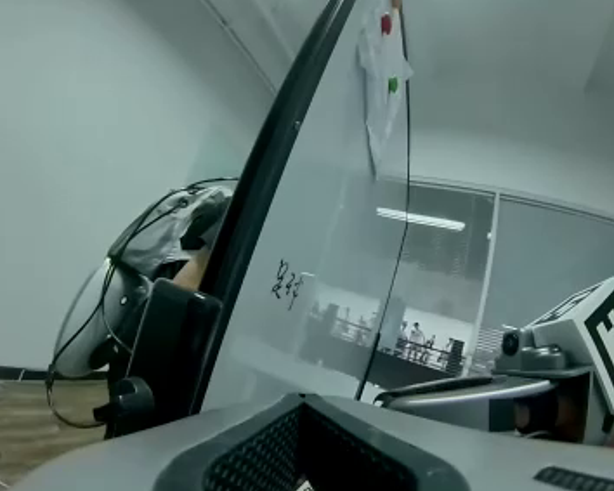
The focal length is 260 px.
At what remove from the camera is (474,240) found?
1744 mm

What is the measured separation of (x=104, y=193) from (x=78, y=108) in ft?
1.970

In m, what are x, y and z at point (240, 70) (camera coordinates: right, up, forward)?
(-0.688, 1.871, 2.471)

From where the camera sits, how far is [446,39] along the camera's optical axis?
1858 mm

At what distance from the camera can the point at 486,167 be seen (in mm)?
1848

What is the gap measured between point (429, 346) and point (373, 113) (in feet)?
5.802

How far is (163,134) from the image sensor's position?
1.870 meters

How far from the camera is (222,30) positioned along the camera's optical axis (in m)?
2.178

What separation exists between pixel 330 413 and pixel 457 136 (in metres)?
2.530

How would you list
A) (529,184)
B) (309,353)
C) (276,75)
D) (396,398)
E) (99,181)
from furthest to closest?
(276,75) → (529,184) → (99,181) → (309,353) → (396,398)

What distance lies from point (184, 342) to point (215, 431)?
4.1 cm

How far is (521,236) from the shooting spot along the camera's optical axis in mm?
1610

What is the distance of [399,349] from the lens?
173.1 cm

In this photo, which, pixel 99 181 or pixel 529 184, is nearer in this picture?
pixel 99 181

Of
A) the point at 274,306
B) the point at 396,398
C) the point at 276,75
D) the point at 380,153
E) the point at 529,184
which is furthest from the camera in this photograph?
the point at 276,75

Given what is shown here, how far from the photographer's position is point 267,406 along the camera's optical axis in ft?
0.296

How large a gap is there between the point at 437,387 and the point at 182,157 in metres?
2.379

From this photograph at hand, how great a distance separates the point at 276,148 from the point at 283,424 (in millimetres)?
137

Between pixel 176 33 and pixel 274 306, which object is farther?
pixel 176 33

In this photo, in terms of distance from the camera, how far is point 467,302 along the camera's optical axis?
1639mm

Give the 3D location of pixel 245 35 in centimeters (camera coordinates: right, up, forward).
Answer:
(-60.0, 214.5, 225.2)

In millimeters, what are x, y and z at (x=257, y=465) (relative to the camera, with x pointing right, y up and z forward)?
(-15, -69, 66)

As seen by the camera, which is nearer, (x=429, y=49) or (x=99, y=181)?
(x=99, y=181)
